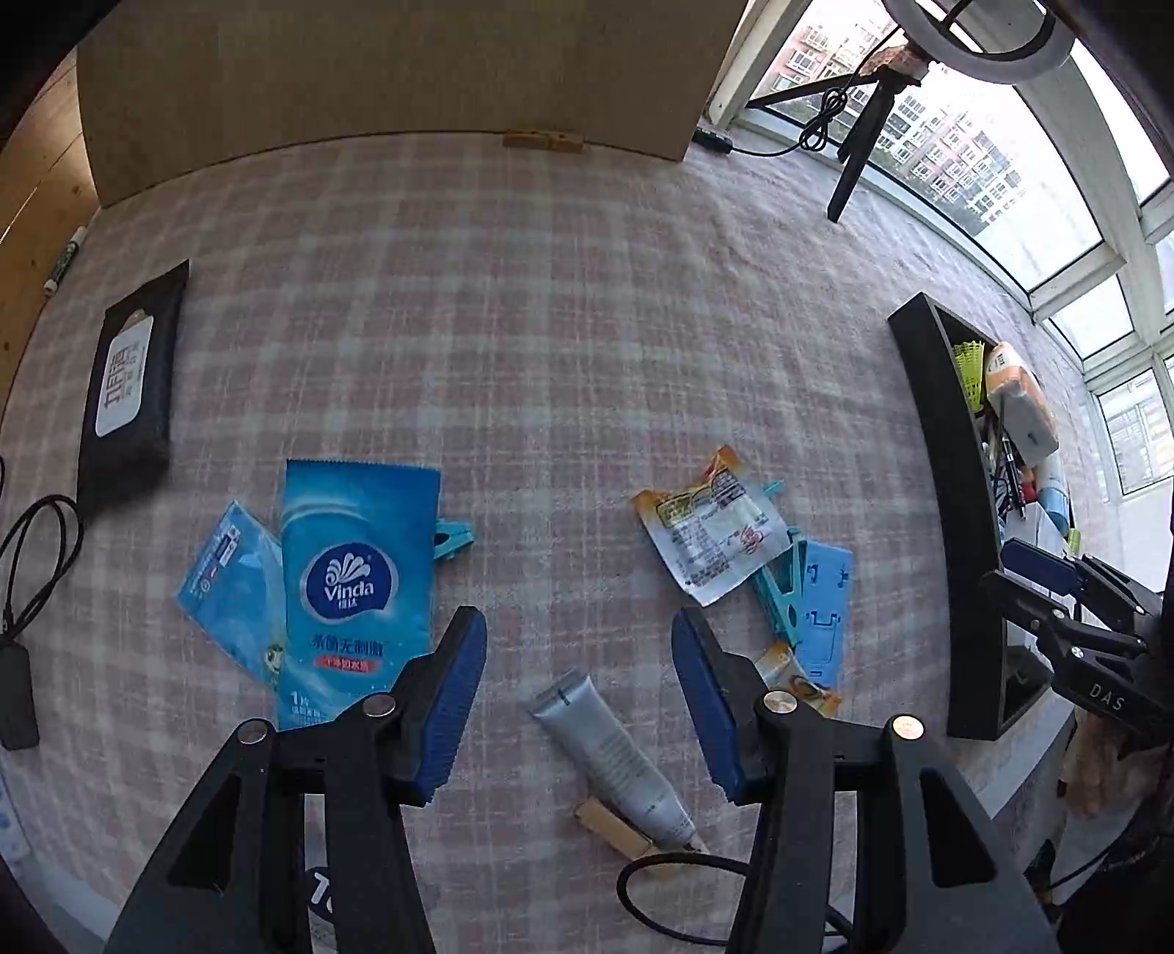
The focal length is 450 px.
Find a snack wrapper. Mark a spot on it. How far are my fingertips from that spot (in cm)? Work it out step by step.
Where the fingertips would meet: at (580, 615), depth ≈ 13.1 cm
Snack wrapper: at (719, 528), depth ≈ 19.6 cm
Ahead = object depth - fingertip depth = 19.6 - 13.1 = 6.5 cm
Right of the fingertips ≈ 6.2 cm
Down from the fingertips ≈ -2.1 cm
Distance = √(ahead² + right² + down²) = √(6.5² + 6.2² + (-2.1)²) = 9.2 cm
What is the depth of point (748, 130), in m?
0.353
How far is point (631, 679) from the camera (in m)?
0.185
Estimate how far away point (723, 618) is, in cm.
20.2
